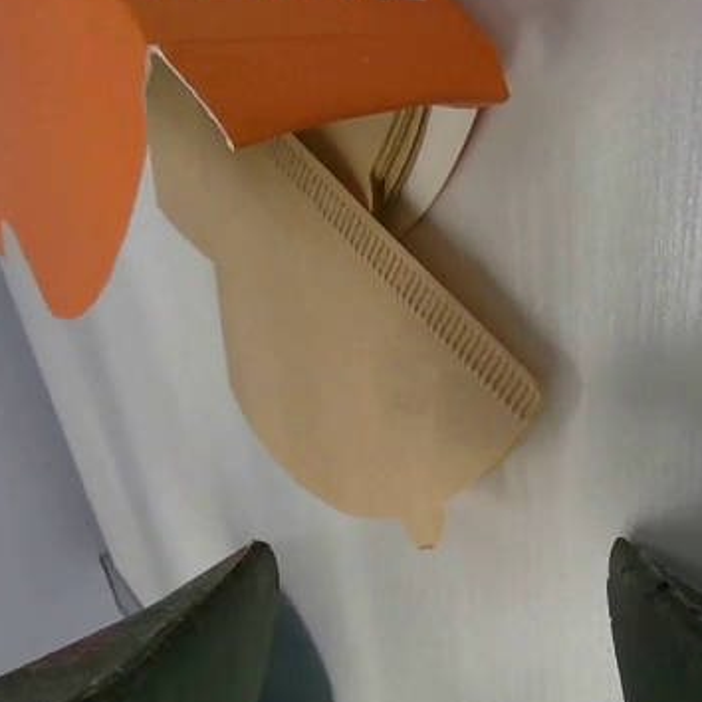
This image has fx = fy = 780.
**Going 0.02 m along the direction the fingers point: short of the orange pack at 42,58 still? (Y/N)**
Y

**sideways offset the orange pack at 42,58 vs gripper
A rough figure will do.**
The side offset from the fingertips to the orange pack at 42,58 works out to 0.06 m left.

